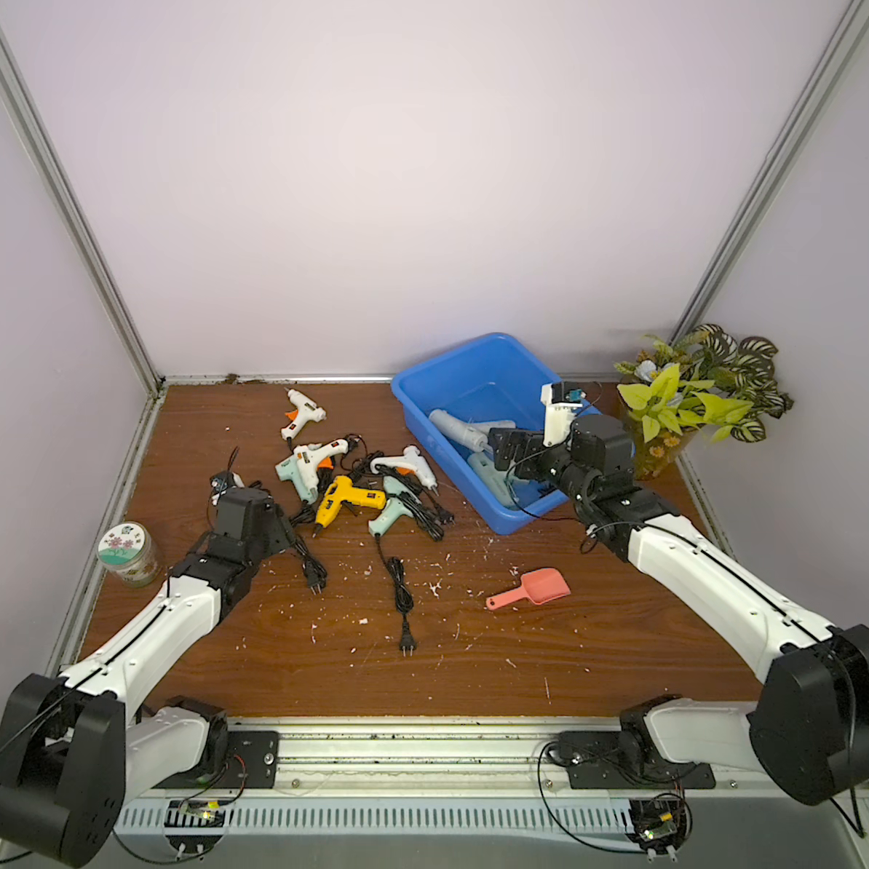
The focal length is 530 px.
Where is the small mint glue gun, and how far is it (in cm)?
(396, 507), 99.5 cm
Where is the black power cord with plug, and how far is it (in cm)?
(404, 600), 89.7 cm
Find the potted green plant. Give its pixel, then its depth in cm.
(664, 391), 87.2 cm
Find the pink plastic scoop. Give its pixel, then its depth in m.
(547, 584), 0.912 m
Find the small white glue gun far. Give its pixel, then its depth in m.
(306, 410), 1.173 m
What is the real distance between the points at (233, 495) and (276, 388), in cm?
59.8
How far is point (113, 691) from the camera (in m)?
0.445
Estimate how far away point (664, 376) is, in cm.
87.5
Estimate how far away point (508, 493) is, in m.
0.995
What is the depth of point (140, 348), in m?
1.184
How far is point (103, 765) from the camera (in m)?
0.413
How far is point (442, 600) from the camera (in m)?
0.906
